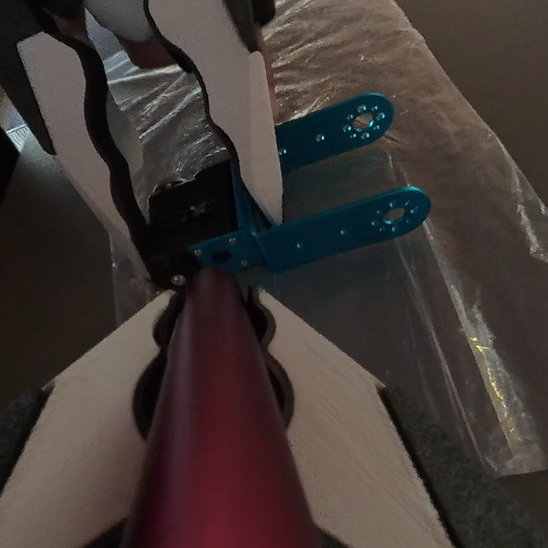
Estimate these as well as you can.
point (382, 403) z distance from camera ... 0.091 meters.
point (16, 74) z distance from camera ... 0.184 meters.
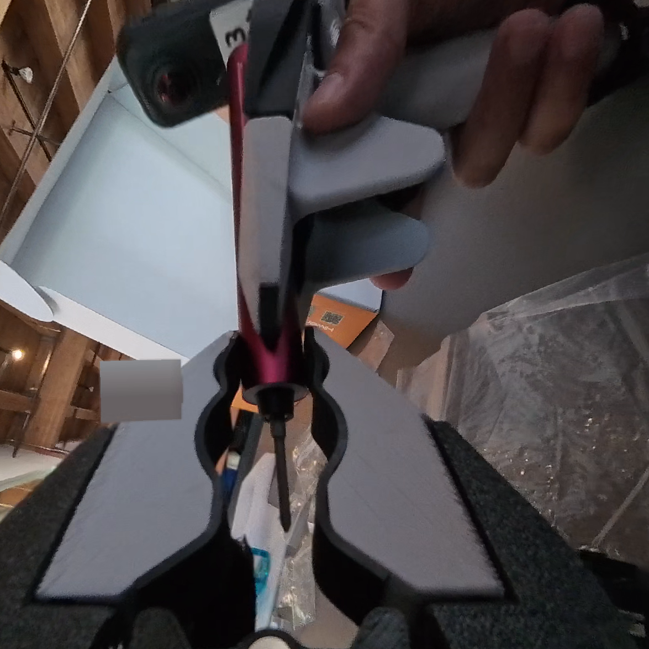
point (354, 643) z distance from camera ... 0.053 meters.
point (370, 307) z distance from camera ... 0.364 meters.
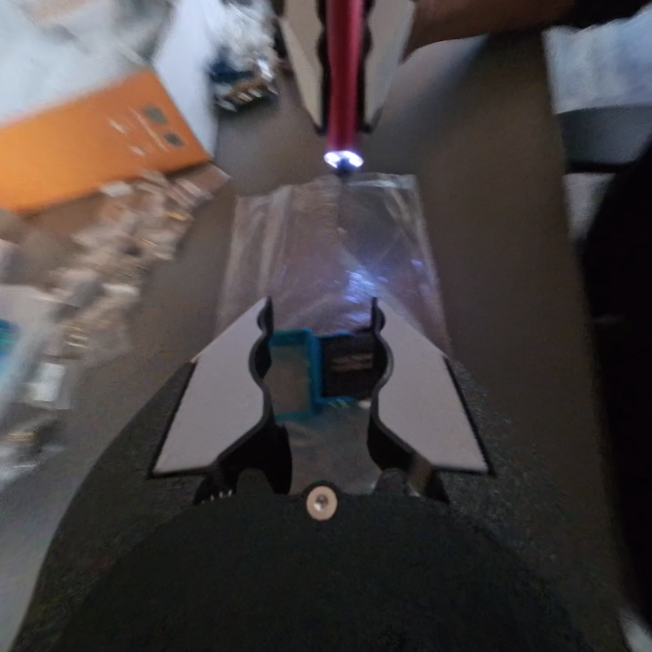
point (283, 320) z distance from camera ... 0.217 meters.
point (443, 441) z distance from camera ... 0.067 meters.
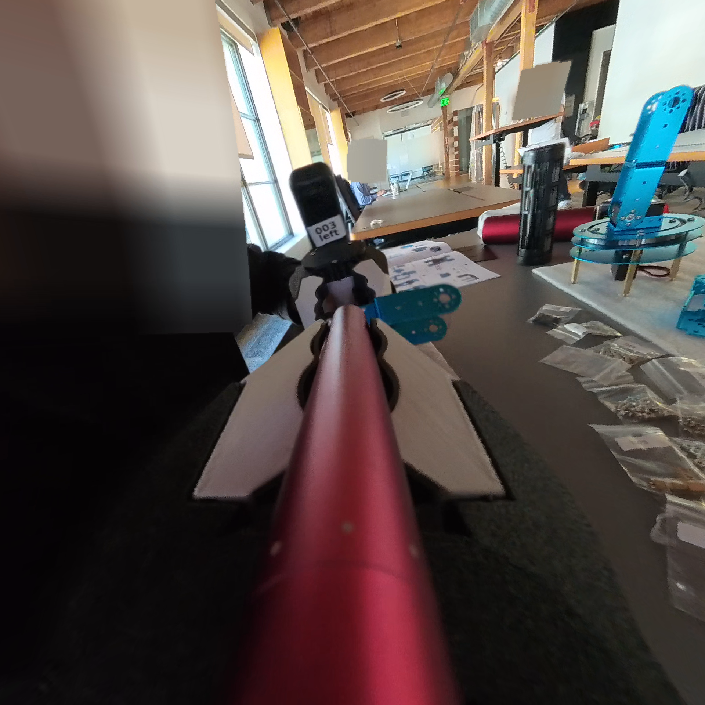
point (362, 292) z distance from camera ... 0.318 meters.
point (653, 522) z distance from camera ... 0.168 meters.
